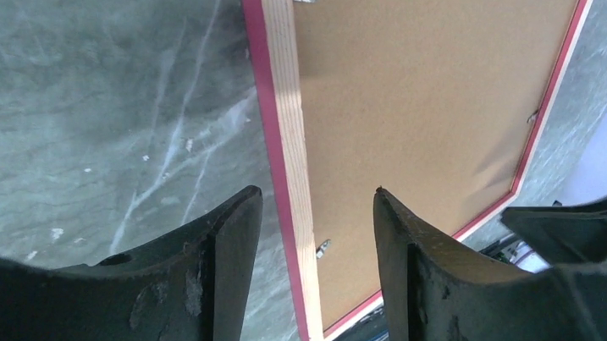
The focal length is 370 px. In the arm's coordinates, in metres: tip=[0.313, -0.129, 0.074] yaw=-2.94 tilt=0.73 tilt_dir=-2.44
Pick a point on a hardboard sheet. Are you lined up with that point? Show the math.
Hardboard sheet: pixel (433, 26)
Where the gripper would land, going straight down: (242, 130)
Gap right in the image: about 0.129 m
Gap up in the image: about 0.039 m
Image right, in the arm's axes = (cos(yaw), sin(yaw)) = (cos(-2.94), sin(-2.94)) = (-0.980, -0.200)
Image up, in the arm's axes = (-sin(yaw), cos(yaw)) = (0.200, -0.980)
Move = gap right * image right + gap up * image up = 0.129 * (-0.980, -0.200) + 0.039 * (0.200, -0.980) = (-0.119, -0.064) m
Goal = tip + move = (0.313, -0.129) + (-0.119, -0.064) = (0.194, -0.193) m
Distance to move = sqrt((-0.119)^2 + (-0.064)^2) = 0.135 m
Lined up (within 0.02 m)? 0.135 >= 0.02, so no
